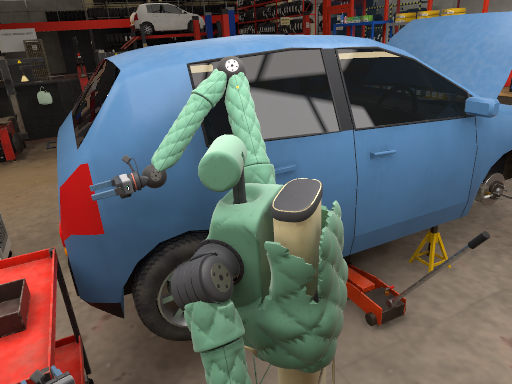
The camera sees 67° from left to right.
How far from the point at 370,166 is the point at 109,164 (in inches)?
52.39

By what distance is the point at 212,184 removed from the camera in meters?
1.03

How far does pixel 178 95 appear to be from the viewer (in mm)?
1671

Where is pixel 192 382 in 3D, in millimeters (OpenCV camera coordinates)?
(-339, 1017, 2049)

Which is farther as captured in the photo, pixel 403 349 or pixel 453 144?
pixel 453 144

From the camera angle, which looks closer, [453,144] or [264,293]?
[264,293]

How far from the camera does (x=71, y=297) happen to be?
2804mm

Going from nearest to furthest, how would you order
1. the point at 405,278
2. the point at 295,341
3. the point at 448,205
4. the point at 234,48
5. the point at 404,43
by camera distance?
the point at 295,341
the point at 234,48
the point at 448,205
the point at 405,278
the point at 404,43

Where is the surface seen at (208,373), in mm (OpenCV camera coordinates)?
(-115, 441, 932)

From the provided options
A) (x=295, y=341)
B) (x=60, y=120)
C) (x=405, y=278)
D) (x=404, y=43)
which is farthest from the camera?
(x=60, y=120)

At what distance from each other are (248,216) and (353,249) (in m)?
1.41

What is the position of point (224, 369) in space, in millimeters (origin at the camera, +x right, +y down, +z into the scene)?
(-75, 423, 915)

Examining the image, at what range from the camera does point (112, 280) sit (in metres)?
1.72

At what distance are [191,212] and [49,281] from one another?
2.100 feet

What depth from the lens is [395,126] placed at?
2.13 meters

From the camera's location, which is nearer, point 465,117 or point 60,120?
point 465,117

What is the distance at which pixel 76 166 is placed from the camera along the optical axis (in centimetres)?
157.1

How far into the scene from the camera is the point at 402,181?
222.6 cm

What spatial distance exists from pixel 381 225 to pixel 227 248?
147.4cm

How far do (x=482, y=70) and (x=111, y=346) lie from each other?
307.8 cm

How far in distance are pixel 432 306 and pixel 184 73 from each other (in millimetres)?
2091

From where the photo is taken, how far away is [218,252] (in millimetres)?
1026

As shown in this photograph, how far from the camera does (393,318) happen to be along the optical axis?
2354mm
